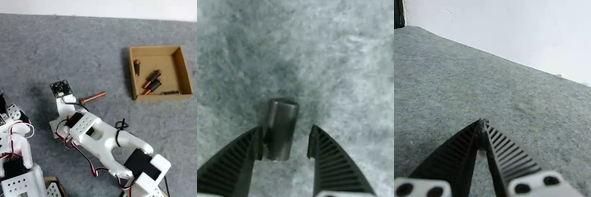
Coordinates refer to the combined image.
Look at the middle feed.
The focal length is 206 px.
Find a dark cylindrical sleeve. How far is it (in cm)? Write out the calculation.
Location: (281, 121)
Edge pixels: (272, 159), (285, 98)
Size in the image = √((285 − 272)² + (159 − 98)²) = 62 px
Real size ≈ 3.6 cm
Depth = focal length × real size / size in the image = 206 × 3.6 / 62 = 12.0 cm
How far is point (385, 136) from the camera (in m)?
0.118
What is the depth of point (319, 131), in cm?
11.5
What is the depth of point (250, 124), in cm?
13.3
